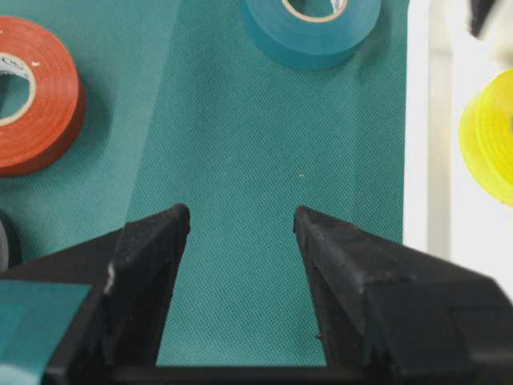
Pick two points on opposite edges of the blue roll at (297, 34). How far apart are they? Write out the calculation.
Physical span ≈ 6.0 cm
Endpoints: (249, 34), (368, 34)
Apparent span = 368 − 249 = 119 px
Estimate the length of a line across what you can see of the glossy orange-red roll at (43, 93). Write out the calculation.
Physical span ≈ 6.5 cm
Endpoints: (43, 28), (43, 168)
Apparent span = 168 − 28 = 140 px
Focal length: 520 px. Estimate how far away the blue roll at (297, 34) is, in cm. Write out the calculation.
Distance from the camera = focal length × physical span ÷ apparent span = 520 × 6.0 ÷ 119 = 26.2 cm
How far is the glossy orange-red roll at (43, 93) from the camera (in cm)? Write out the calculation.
Distance from the camera = focal length × physical span ÷ apparent span = 520 × 6.5 ÷ 140 = 24.1 cm
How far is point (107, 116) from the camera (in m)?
0.26
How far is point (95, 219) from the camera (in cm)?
24.6
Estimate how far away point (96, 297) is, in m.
0.08
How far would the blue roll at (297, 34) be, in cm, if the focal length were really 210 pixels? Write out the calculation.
Distance from the camera = focal length × physical span ÷ apparent span = 210 × 6.0 ÷ 119 = 10.6 cm
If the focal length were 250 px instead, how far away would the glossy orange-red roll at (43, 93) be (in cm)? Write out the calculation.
Distance from the camera = focal length × physical span ÷ apparent span = 250 × 6.5 ÷ 140 = 11.6 cm
